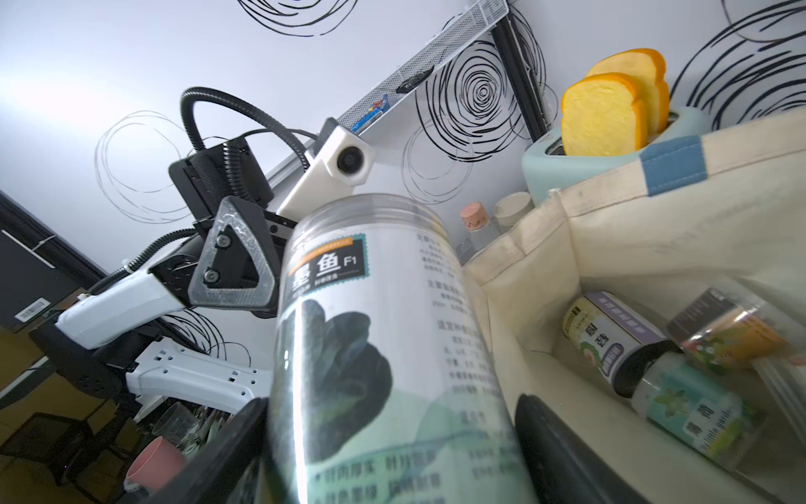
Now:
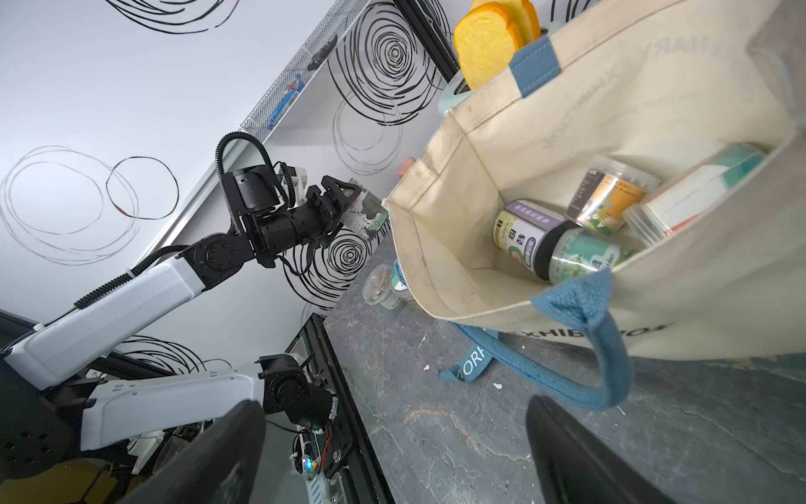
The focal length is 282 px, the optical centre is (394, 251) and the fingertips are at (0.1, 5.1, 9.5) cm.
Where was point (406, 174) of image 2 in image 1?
[489, 245]
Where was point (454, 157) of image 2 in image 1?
[547, 240]
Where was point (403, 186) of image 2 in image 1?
[482, 259]
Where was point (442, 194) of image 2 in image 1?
[522, 275]
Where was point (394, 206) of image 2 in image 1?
[468, 277]
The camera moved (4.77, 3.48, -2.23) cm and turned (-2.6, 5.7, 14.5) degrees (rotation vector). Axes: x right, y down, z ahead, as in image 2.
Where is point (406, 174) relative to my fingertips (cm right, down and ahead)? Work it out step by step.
In image 1: (489, 245)
Lens distortion: small
Corrected for the turn = (489, 245) rotated by (2.6, -5.7, -14.5) degrees = (453, 213)
Disparity in x = 453 - 406 = 47 px
Pixels from centre = 453 - 394 = 59 px
Depth = (focal length × move right - pixels from centre × move ahead) / disparity = (282 × 4.77 - 59 × (-2.23)) / 47 = (1345.14 - (-131.57)) / 47 = 1476.71 / 47 = 31.4 cm
Right of the camera ≈ 1.4 cm
Down from the camera ≈ -7.9 cm
From the fingertips = (right, down, depth) - fingertips = (1.4, -7.9, 31.4) - (0.1, 5.1, 9.5) = (1.3, -13.0, 21.9) cm
Between the fingers? no
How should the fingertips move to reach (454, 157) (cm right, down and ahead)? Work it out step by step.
In image 1: (547, 240)
Lens distortion: small
Corrected for the turn = (547, 240) rotated by (2.6, -5.7, -14.5) degrees = (505, 195)
Disparity in x = 505 - 454 = 51 px
Pixels from centre = 505 - 394 = 111 px
Depth = (focal length × move right - pixels from centre × move ahead) / disparity = (282 × 4.77 - 111 × (-2.23)) / 51 = (1345.14 - (-247.53)) / 51 = 1592.67 / 51 = 31.2 cm
Right of the camera ≈ 6.6 cm
Down from the camera ≈ -9.6 cm
From the fingertips = (right, down, depth) - fingertips = (6.6, -9.6, 31.2) - (0.1, 5.1, 9.5) = (6.5, -14.7, 21.7) cm
Between the fingers? no
